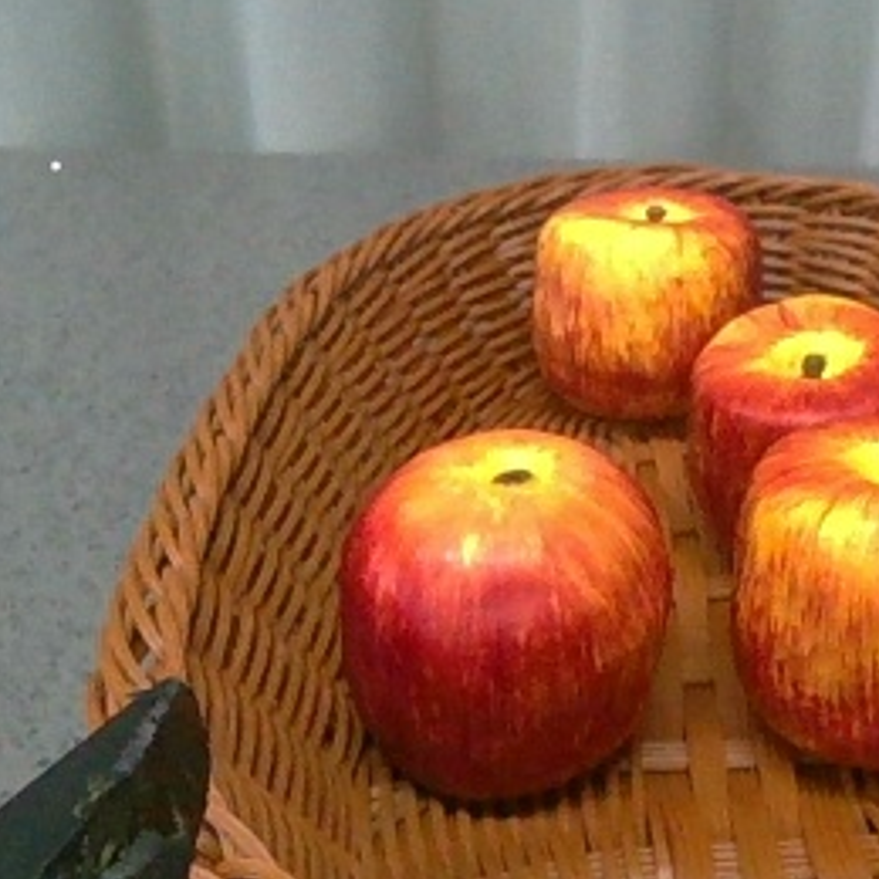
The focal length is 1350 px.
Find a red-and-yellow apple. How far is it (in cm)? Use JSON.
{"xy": [505, 583], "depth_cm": 25.5}
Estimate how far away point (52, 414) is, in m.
0.45
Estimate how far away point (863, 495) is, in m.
0.27
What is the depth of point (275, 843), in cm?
22.9
